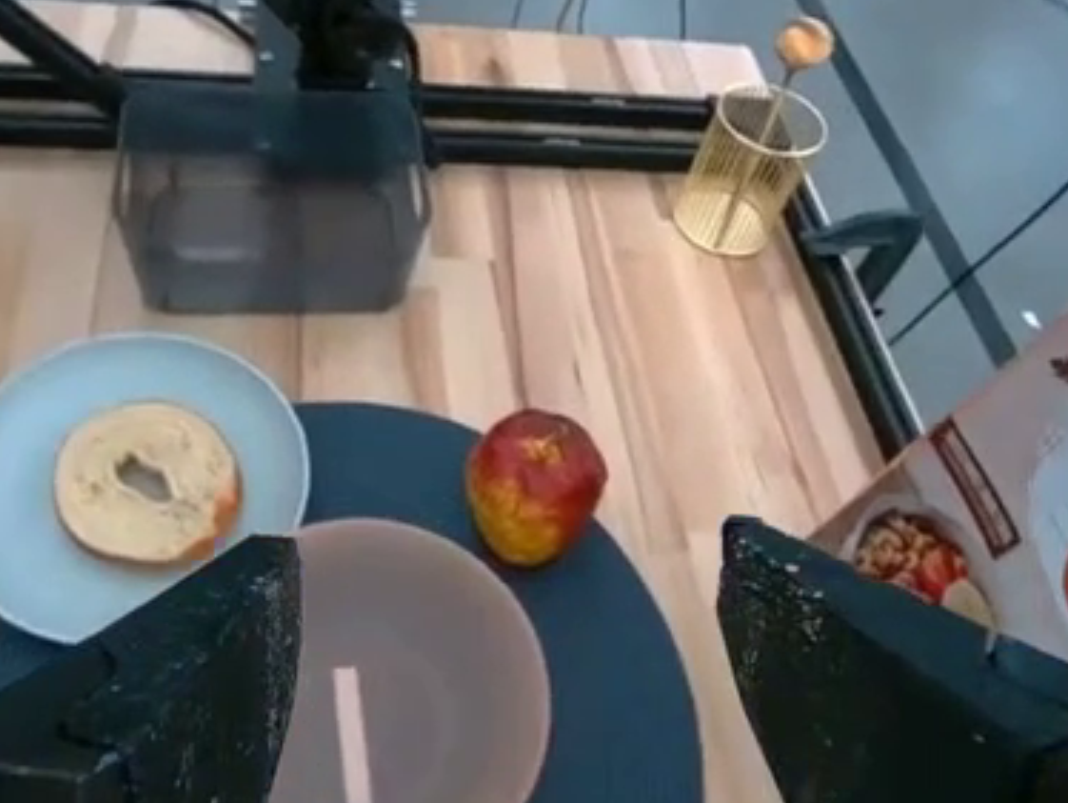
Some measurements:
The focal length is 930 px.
In a list sorted by increasing x-coordinate, would an object exactly at the image centre come after or before the bagel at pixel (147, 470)?
Options: before | after
=> after
From the camera's view, which side of the bagel faces away from the apple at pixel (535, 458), left or right, so a sideways reach there won't hit the apple?
Options: right | left
=> left
Sweeping your eyes across from the right edge, would the plate at pixel (58, 590) be seen before or after the midpoint?
Options: before | after
=> after
